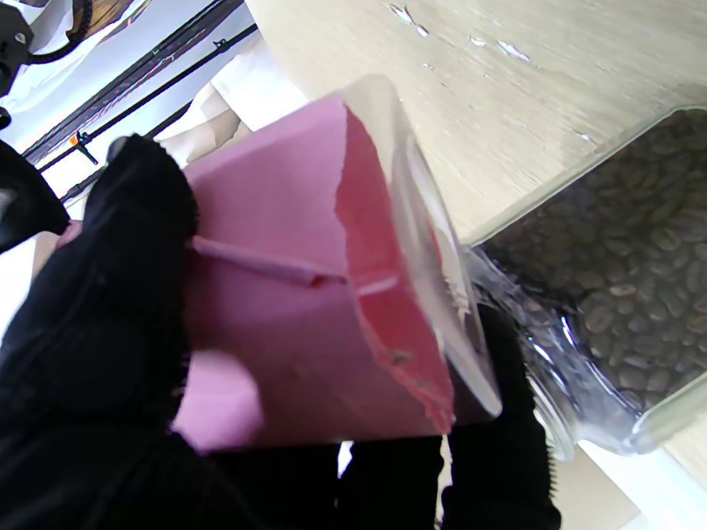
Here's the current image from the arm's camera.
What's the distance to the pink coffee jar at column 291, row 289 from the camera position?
approx. 0.077m
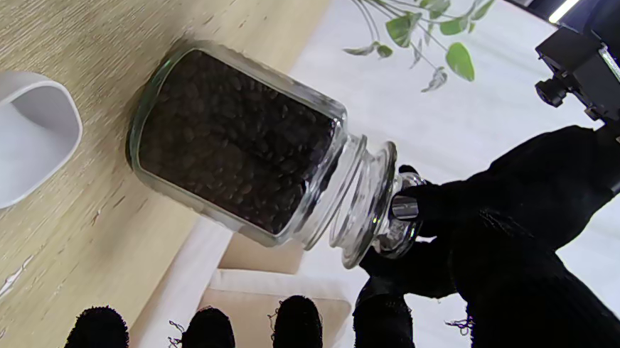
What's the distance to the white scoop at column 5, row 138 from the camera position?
approx. 0.127m
